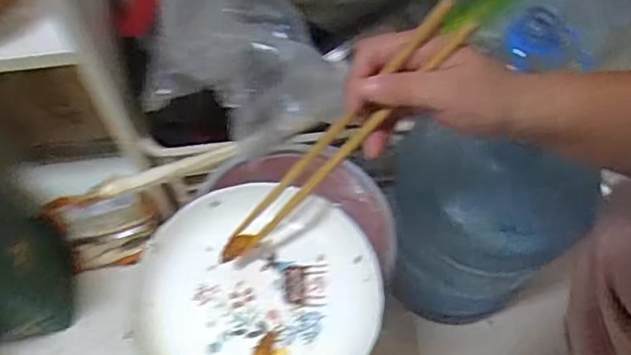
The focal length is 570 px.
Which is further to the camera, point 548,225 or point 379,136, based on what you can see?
point 548,225

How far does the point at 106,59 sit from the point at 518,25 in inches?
19.53

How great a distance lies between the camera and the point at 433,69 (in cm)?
35.6

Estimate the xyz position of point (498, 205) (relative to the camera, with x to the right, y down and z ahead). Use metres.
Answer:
(0.191, 0.029, 0.616)

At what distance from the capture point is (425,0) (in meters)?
0.751

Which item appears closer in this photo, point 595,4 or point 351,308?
point 351,308

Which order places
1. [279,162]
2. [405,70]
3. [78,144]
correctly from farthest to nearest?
[78,144]
[279,162]
[405,70]

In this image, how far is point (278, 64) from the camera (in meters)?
0.566

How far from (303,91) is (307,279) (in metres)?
0.213

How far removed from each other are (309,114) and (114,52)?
0.225 metres

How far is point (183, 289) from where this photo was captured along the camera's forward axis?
1.484ft

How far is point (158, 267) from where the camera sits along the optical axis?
450mm

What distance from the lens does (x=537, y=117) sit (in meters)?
0.368

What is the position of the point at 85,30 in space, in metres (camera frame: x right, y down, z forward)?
(-0.234, -0.149, 0.567)

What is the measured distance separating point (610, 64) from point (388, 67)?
502 millimetres

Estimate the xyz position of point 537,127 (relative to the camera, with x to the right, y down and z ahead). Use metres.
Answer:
(0.139, -0.031, 0.371)

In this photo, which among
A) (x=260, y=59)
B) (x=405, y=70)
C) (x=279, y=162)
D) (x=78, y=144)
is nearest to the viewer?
(x=405, y=70)

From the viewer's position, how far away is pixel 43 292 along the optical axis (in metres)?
0.727

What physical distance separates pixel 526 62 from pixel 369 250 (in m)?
0.433

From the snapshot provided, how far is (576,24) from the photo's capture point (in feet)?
2.413

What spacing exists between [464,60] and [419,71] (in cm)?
2.7

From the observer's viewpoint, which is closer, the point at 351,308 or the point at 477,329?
the point at 351,308

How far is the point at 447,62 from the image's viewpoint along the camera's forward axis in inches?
13.91
